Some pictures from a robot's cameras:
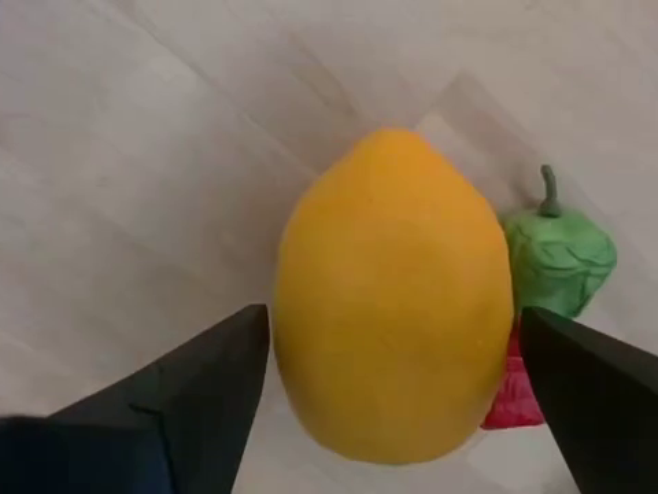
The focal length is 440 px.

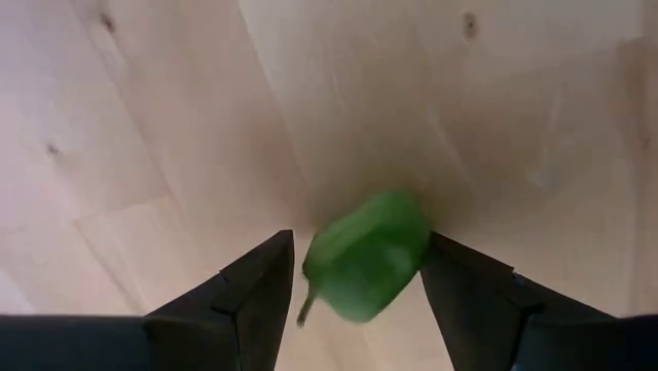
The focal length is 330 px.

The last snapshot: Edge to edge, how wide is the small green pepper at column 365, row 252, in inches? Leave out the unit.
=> 1.1
